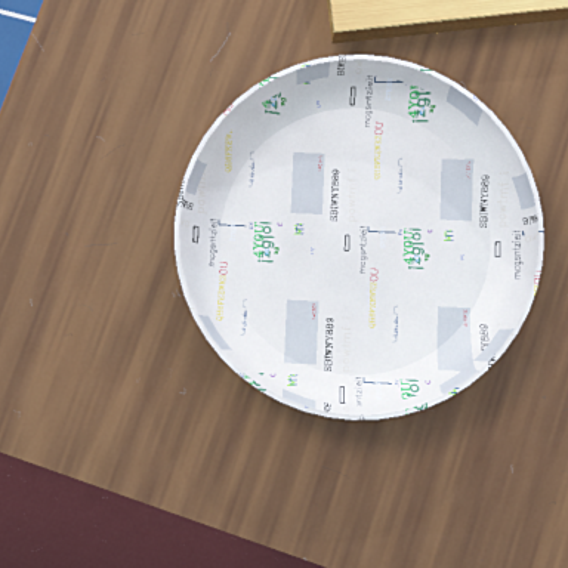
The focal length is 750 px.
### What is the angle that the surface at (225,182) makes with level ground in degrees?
Approximately 23°.

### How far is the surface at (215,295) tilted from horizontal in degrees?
Approximately 29°.

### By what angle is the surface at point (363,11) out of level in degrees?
Approximately 0°.

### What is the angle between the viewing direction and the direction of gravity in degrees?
Approximately 6°.

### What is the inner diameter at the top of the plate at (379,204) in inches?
Approximately 5.7 inches.

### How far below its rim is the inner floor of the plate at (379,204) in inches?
Approximately 0.7 inches.

